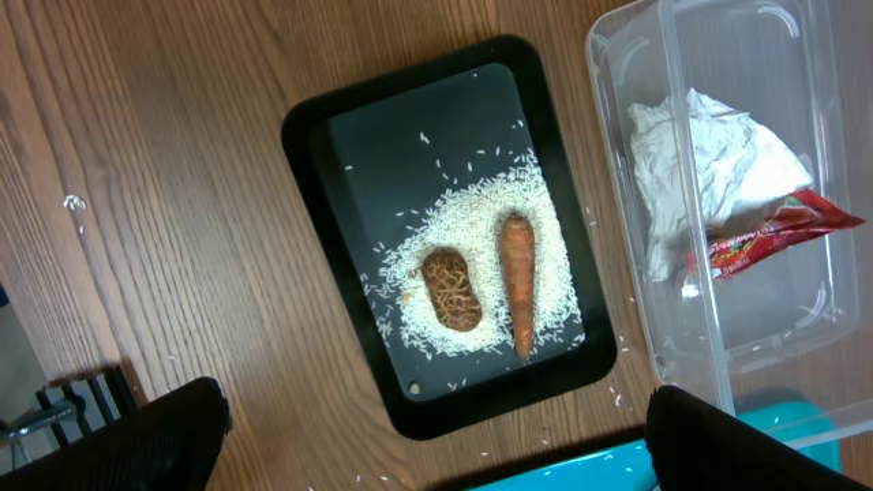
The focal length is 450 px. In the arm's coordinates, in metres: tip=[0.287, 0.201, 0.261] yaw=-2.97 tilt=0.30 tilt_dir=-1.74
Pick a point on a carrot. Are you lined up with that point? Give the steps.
Carrot: pixel (516, 232)
Going straight down, the gripper lands at: (403, 231)
Offset right in the picture ≈ 0.084 m
Offset up in the picture ≈ 0.003 m
Picture right, in the arm's axes = (cos(yaw), sin(yaw)) = (cos(-2.97), sin(-2.97)) = (-0.985, -0.171)
Picture up, in the arm's axes = (-sin(yaw), cos(yaw)) = (0.171, -0.985)
Move = offset right * picture right + offset up * picture up = 0.084 * (-0.985, -0.171) + 0.003 * (0.171, -0.985) = (-0.082, -0.017) m
Goal = tip + move = (0.287, 0.201) + (-0.082, -0.017) = (0.205, 0.184) m
Length of the move = sqrt((-0.082)^2 + (-0.017)^2) = 0.084 m
Lined up (within 0.02 m)? 0.084 >= 0.02, so no
